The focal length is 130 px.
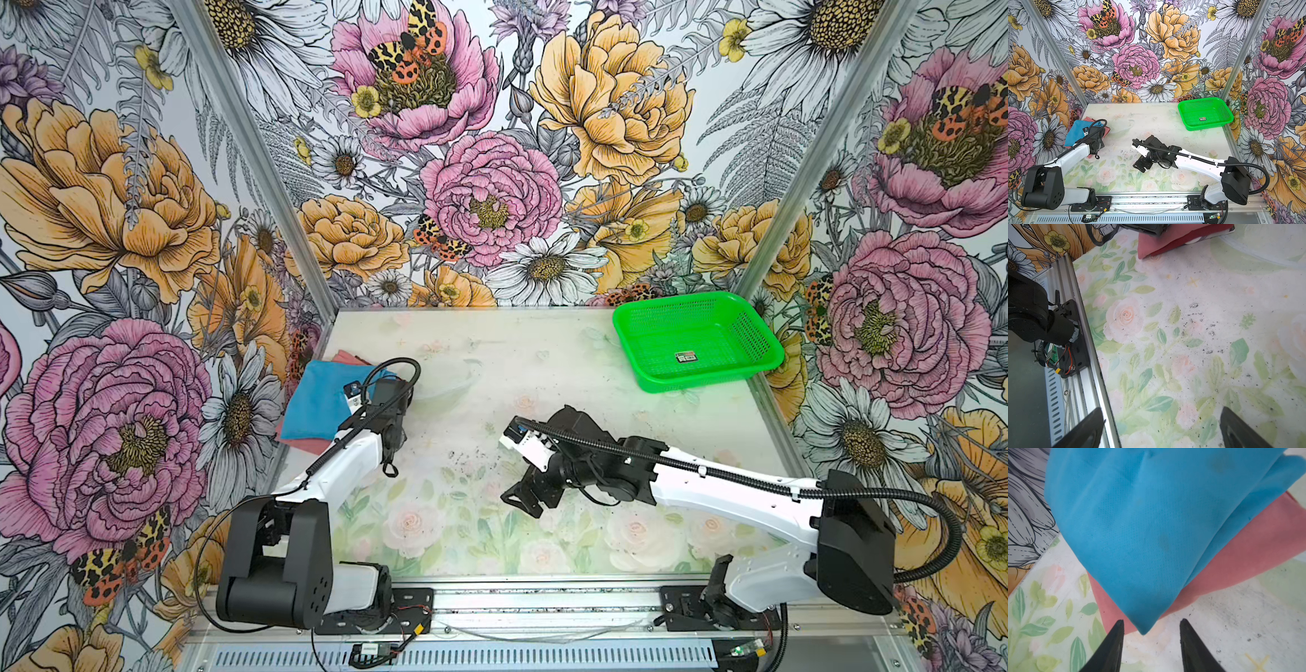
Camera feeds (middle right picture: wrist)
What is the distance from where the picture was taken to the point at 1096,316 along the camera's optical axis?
1.100ft

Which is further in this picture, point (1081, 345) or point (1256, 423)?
point (1081, 345)

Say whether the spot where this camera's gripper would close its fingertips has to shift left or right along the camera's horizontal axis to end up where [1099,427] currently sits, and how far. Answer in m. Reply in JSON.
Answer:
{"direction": "left", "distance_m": 0.041}

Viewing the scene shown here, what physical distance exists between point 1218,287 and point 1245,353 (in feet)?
0.468

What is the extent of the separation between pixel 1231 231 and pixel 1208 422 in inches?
15.80

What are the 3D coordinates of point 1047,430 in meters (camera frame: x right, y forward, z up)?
(-0.231, 0.263, -0.186)

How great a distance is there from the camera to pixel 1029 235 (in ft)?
1.327

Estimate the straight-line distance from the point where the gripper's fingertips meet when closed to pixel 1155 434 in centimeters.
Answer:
15.7

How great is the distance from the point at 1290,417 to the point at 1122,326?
0.337 m

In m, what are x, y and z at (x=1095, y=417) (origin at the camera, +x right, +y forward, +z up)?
(-0.039, 0.079, -0.049)

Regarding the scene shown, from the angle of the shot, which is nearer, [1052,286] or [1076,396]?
[1076,396]

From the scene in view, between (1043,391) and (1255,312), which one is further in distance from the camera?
(1043,391)

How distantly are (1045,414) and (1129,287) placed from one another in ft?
1.103

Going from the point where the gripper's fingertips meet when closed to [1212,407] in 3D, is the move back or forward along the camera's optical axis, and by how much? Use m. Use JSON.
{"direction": "forward", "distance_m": 0.110}

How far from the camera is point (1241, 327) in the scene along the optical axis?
0.765 feet

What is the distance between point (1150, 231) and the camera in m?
0.218

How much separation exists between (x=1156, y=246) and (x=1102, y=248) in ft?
0.692

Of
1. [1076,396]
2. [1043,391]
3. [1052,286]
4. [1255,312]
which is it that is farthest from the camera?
[1052,286]

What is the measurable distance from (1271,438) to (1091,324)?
0.406 m

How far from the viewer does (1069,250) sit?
0.468 meters

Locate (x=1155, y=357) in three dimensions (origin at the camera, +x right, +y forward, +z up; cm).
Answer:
(-0.3, 25.6, -4.2)

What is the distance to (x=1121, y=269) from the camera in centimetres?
37.1

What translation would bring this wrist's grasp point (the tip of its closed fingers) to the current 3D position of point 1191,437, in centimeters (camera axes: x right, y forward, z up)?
(5.3, 10.3, -9.9)

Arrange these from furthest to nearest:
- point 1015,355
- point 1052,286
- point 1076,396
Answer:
point 1052,286
point 1015,355
point 1076,396

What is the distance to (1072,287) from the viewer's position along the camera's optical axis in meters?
0.403

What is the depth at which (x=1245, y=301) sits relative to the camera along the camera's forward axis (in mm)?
248

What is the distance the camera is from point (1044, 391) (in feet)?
0.976
